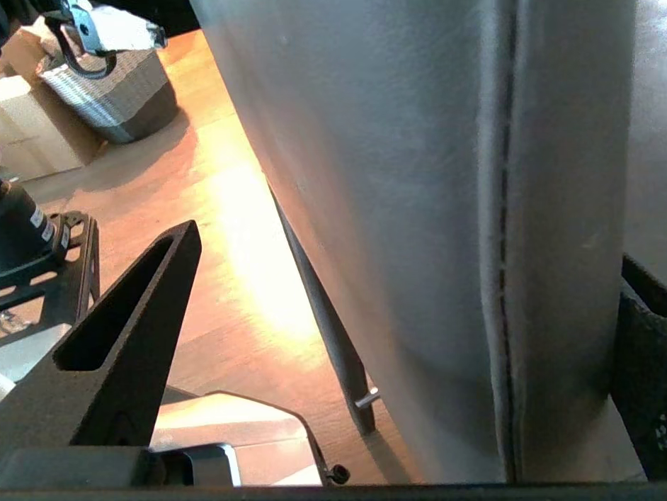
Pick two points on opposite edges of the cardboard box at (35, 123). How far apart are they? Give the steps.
Real size ≈ 33.6 cm
Opposite edges: (12, 76), (59, 171)
Size in the image = √((59 - 12)² + (171 - 76)²) = 106 px
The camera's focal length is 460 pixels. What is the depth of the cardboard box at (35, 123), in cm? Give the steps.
Distance = focal length · real size / size in the image = 460 · 33.6 / 106 = 145.8 cm
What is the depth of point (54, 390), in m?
0.07
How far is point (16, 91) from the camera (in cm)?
138.6
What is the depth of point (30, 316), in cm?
47.5
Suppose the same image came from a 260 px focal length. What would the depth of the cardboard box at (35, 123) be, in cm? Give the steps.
Distance = focal length · real size / size in the image = 260 · 33.6 / 106 = 82.4 cm
